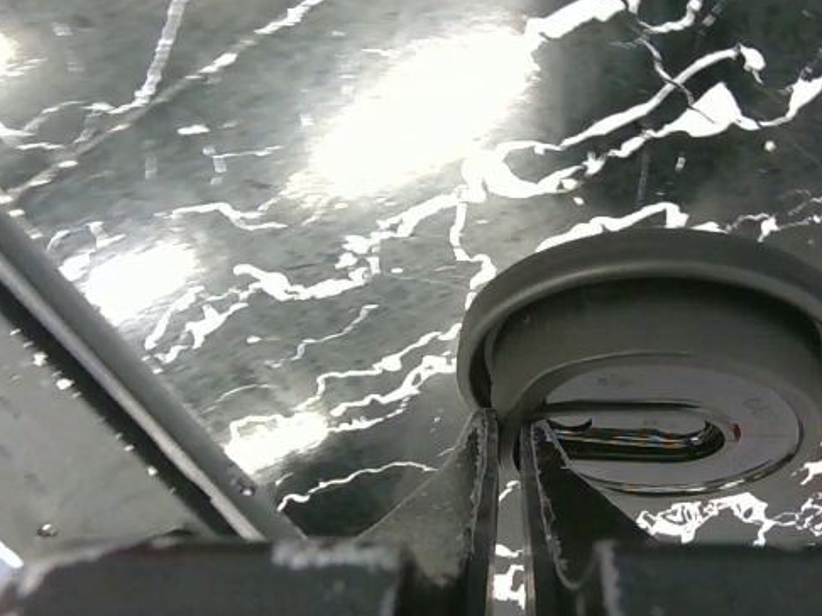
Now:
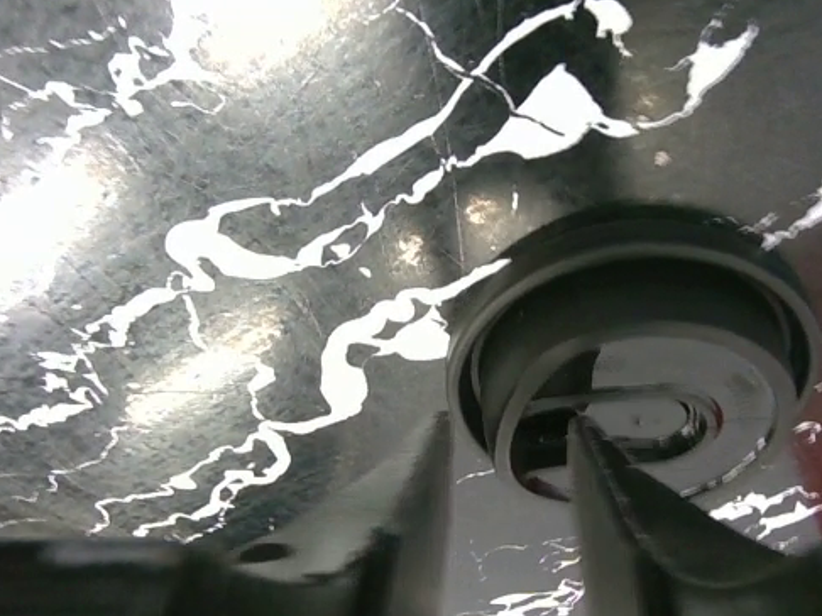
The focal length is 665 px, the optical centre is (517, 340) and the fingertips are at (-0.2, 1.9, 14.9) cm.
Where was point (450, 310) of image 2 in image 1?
[622, 236]
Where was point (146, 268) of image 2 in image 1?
[444, 180]
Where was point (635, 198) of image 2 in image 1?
[750, 171]
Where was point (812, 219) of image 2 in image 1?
out of view
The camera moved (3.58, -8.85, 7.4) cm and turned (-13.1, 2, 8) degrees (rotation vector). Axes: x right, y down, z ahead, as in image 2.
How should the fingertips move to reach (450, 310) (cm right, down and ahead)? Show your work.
Match in image 1: (622, 236)
Lens distortion: small
With the camera's turn undone = (622, 236) rotated by (13.1, -2, -8) degrees = (577, 60)
Parallax in y = 60 - 310 = -250 px
Pixels from centre = 60 - 340 = -280 px
Depth = (focal length × move down - pixels from centre × move ahead) / parallax = (665 × (-8.85) - (-280) × 7.4) / (-250) = (-5885.25 - (-2072)) / (-250) = -3813.25 / (-250) = 15.3 cm
Right of the camera = (x - centre x) × depth / focal length = (450 - 517) × 15.3 / 665 = -1.5 cm
Down from the camera = (y - centre y) × depth / focal length = (310 - 340) × 15.3 / 665 = -0.7 cm
Offset = (right, down, depth) - fingertips = (-1.5, -0.7, 15.3) - (-0.2, 1.9, 14.9) = (-1.3, -2.6, 0.4) cm
Is that point where the fingertips would close? no
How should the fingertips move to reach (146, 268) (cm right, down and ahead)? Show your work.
Match in image 1: (444, 180)
Lens distortion: small
With the camera's turn undone = (444, 180) rotated by (13.1, -2, -8) degrees = (378, 21)
Parallax in y = 21 - 268 = -247 px
Pixels from centre = 21 - 340 = -319 px
Depth = (focal length × move down - pixels from centre × move ahead) / parallax = (665 × (-8.85) - (-319) × 7.4) / (-247) = (-5885.25 - (-2360.6)) / (-247) = -3524.65 / (-247) = 14.3 cm
Right of the camera = (x - centre x) × depth / focal length = (146 - 517) × 14.3 / 665 = -8.0 cm
Down from the camera = (y - centre y) × depth / focal length = (268 - 340) × 14.3 / 665 = -1.5 cm
Offset = (right, down, depth) - fingertips = (-8.0, -1.5, 14.3) - (-0.2, 1.9, 14.9) = (-7.8, -3.4, -0.6) cm
Is that point where the fingertips would close? no
